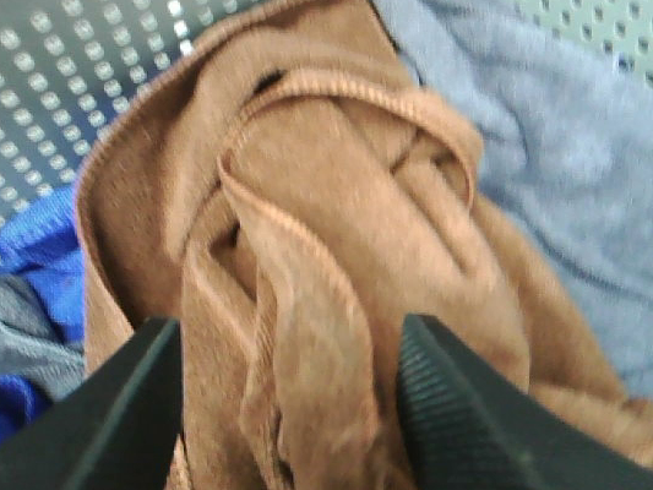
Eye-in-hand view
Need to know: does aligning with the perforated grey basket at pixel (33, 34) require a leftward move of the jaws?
yes
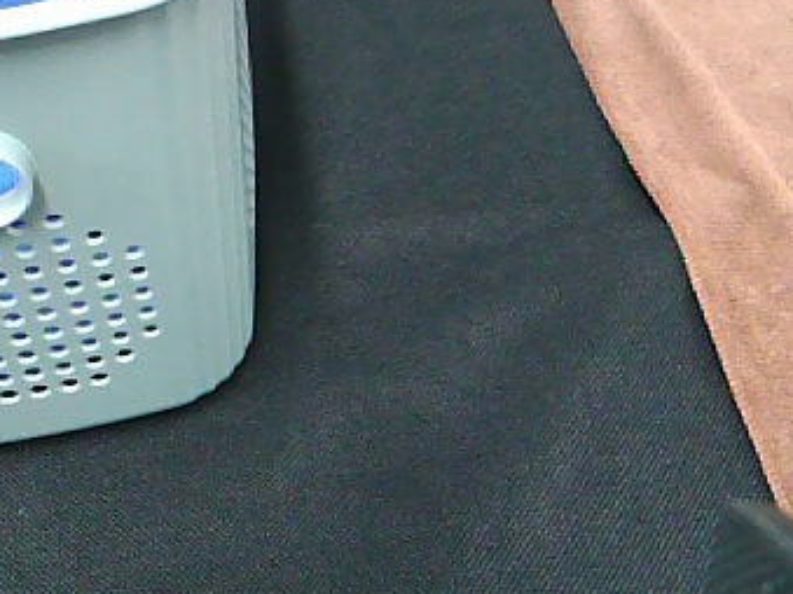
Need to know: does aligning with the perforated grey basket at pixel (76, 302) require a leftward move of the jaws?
yes
